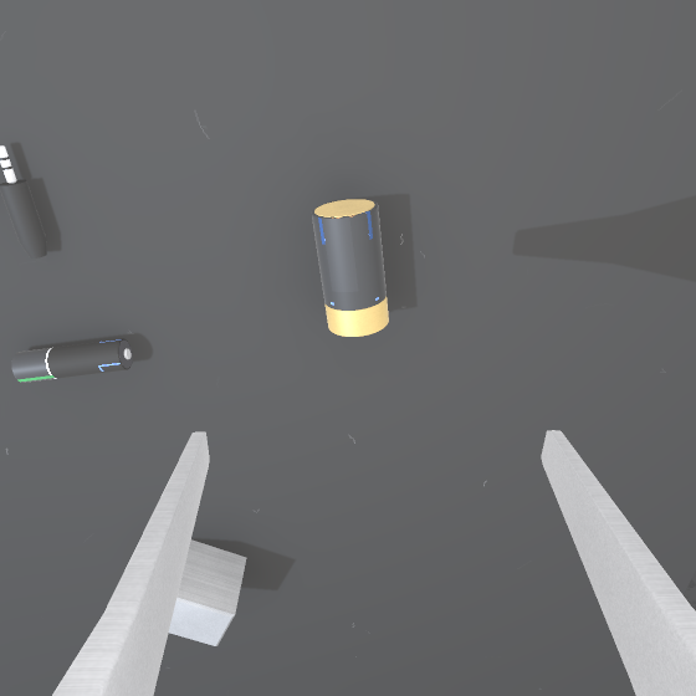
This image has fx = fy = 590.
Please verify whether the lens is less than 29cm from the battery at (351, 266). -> Yes.
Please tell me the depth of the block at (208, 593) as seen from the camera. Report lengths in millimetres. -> 305
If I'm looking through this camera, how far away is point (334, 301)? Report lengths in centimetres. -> 23.4
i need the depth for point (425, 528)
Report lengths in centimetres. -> 32.4
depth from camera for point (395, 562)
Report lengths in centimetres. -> 33.6
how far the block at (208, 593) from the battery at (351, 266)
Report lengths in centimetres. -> 19.3
